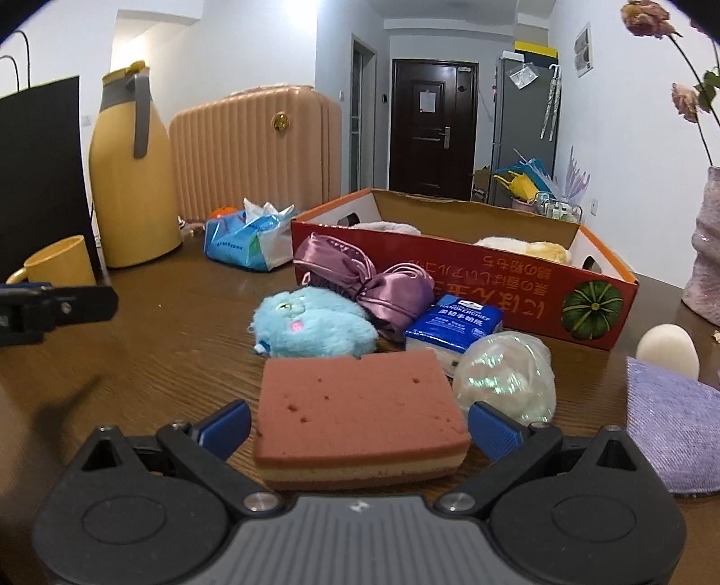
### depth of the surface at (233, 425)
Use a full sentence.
From the viewpoint of this photo, the surface at (233, 425) is 0.109 m away.

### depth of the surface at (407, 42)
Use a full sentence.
From the viewpoint of this photo, the surface at (407, 42) is 3.233 m away.

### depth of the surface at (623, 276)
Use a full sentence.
From the viewpoint of this photo, the surface at (623, 276) is 0.237 m away.

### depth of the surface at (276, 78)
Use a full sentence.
From the viewpoint of this photo, the surface at (276, 78) is 2.178 m away.

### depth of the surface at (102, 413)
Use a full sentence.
From the viewpoint of this photo, the surface at (102, 413) is 0.175 m away.

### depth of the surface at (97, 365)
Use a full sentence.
From the viewpoint of this photo, the surface at (97, 365) is 0.217 m away.

